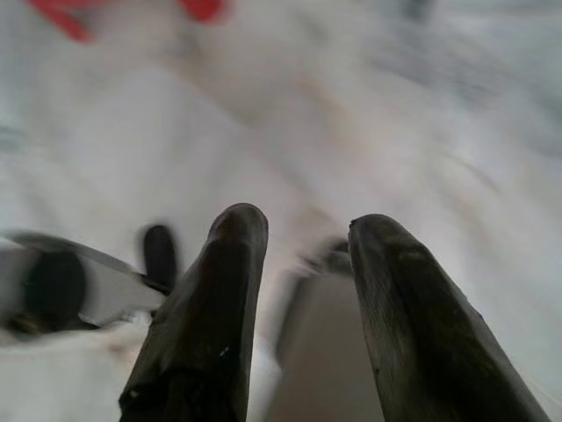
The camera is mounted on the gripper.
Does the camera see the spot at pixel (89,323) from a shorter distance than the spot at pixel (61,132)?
yep
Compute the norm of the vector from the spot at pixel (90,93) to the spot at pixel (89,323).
0.643m
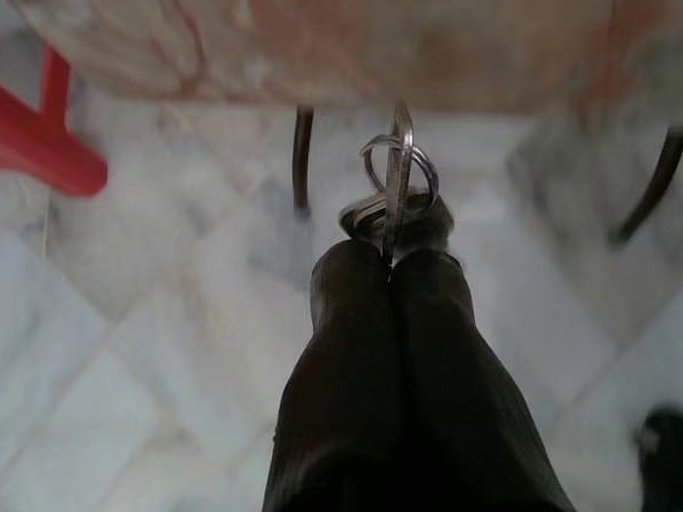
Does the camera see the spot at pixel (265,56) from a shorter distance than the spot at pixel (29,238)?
yep
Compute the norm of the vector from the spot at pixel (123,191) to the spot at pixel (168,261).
0.147m
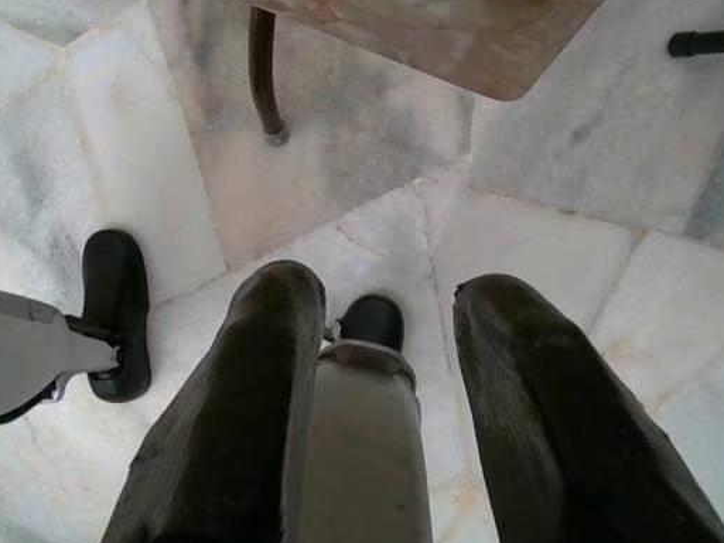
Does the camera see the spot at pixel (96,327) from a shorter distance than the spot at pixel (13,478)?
yep
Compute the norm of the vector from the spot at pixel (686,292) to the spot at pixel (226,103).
0.559m
